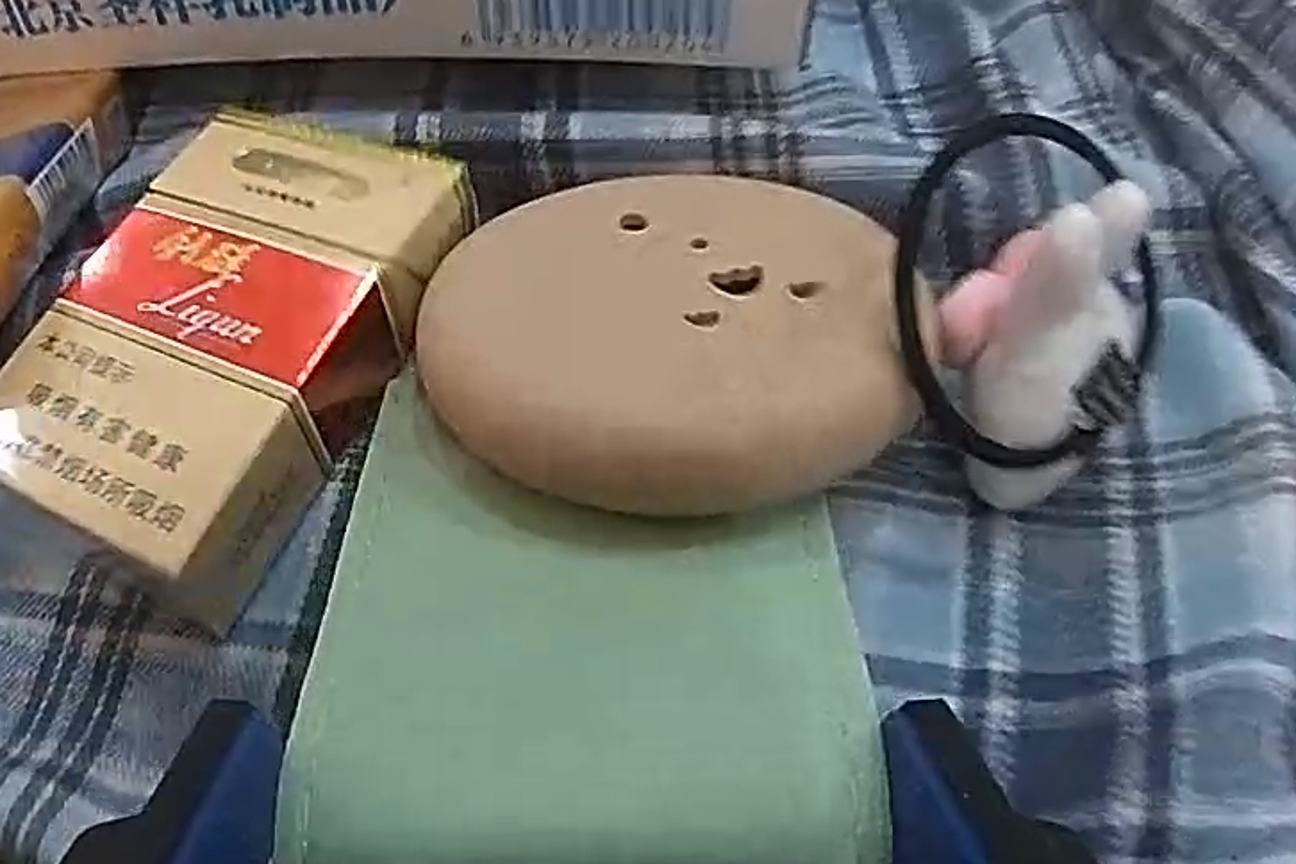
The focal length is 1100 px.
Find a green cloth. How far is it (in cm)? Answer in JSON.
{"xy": [543, 688], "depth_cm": 12.6}
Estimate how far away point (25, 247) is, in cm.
17.7
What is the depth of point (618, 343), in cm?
16.1
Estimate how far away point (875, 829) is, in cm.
10.7
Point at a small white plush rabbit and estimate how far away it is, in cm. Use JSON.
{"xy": [1039, 332], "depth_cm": 15.4}
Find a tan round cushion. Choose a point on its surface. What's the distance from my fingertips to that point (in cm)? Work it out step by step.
Where the fingertips would meet: at (586, 731), depth ≈ 12.9 cm
Tan round cushion: at (643, 341), depth ≈ 16.1 cm
Forward = object depth − fingertip depth = 16.1 − 12.9 = 3.2 cm
Right of the fingertips ≈ 0.9 cm
Down from the fingertips ≈ -4.9 cm
Total distance = √(forward² + right² + down²) = √(3.2² + 0.9² + (-4.9)²) = 5.9 cm
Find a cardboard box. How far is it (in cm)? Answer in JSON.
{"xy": [225, 341], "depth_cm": 16.5}
